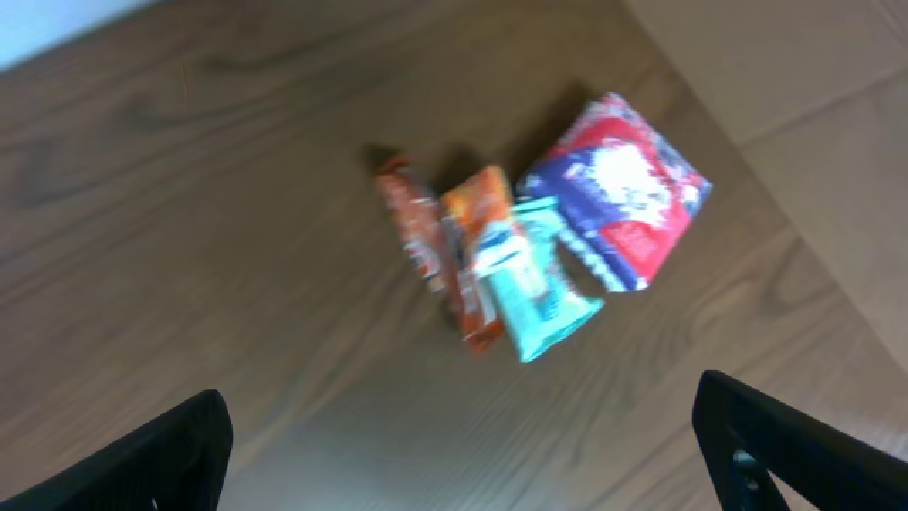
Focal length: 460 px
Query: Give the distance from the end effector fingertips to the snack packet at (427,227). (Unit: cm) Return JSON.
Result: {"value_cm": 28.9}
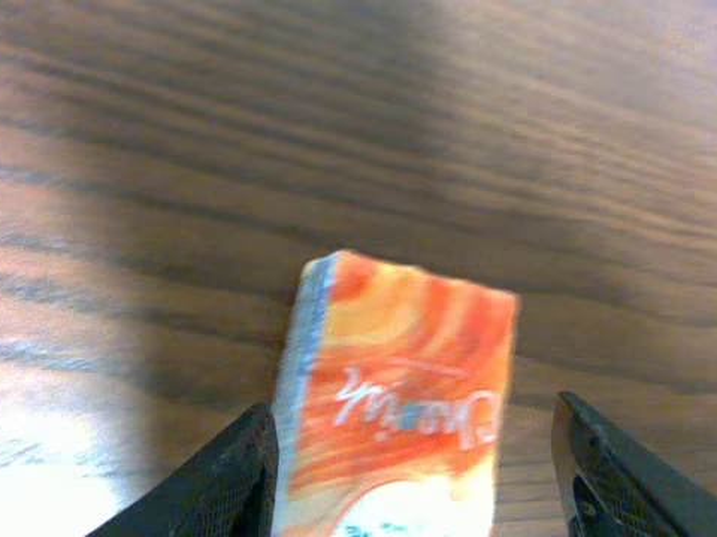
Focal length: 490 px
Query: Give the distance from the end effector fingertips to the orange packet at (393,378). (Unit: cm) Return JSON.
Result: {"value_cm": 1.3}
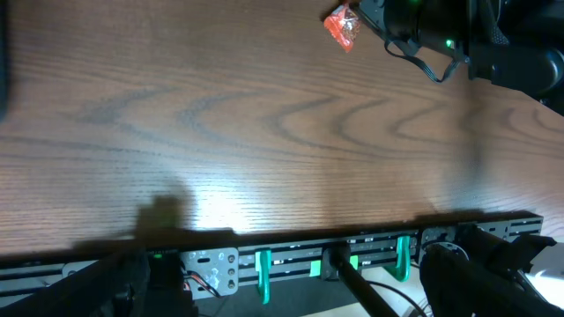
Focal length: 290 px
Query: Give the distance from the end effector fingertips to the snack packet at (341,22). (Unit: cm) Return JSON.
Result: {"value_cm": 37.1}
